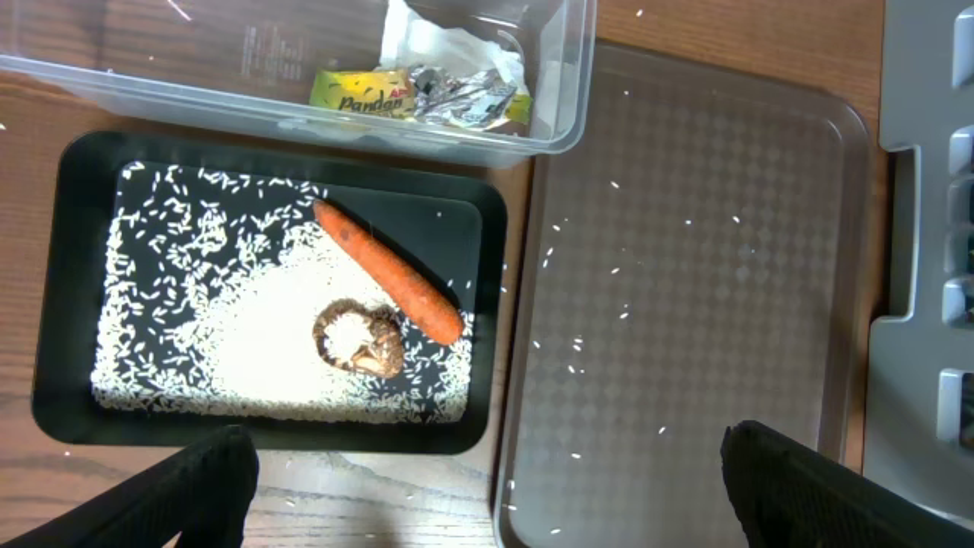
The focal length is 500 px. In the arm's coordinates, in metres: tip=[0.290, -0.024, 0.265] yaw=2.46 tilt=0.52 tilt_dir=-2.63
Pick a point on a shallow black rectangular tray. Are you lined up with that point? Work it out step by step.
Shallow black rectangular tray: at (76, 420)
Where the gripper would land: (410, 330)
Gap right in the image ≈ -0.213 m
Gap up in the image ≈ -0.058 m
Image right, in the arm's axes = (cos(yaw), sin(yaw)) = (cos(2.46), sin(2.46)) = (-0.777, 0.630)
Image up, in the arm's axes = (-sin(yaw), cos(yaw)) = (-0.630, -0.777)
Move = gap right × image right + gap up × image up = -0.213 × (-0.777, 0.630) + (-0.058) × (-0.630, -0.777) = (0.202, -0.089) m
Goal = tip + move = (0.290, -0.024) + (0.202, -0.089) = (0.492, -0.113) m
Length of the move = √(0.202² + (-0.089)²) = 0.221 m
Lined up (within 0.02 m)? 0.221 ≥ 0.02, so no
